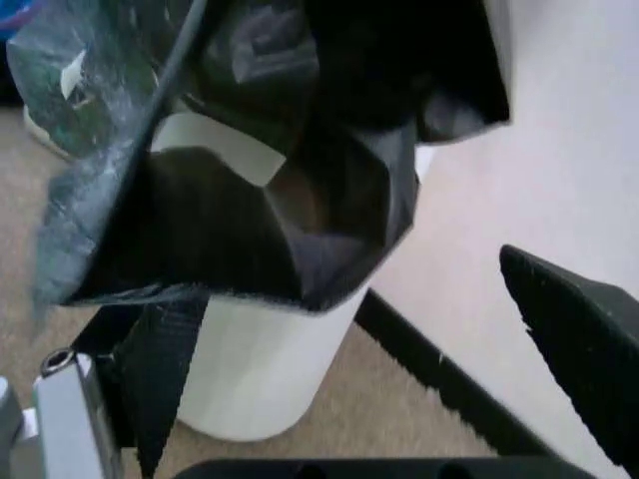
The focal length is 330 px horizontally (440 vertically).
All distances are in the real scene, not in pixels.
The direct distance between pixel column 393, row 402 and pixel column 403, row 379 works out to 4 centimetres.
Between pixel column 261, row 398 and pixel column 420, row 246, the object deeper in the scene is pixel column 420, row 246.
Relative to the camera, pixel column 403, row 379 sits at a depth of 43 centimetres.
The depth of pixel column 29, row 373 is 25 centimetres.
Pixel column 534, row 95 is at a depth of 40 centimetres.
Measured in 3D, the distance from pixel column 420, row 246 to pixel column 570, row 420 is 26 centimetres.
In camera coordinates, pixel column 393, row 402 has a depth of 39 centimetres.
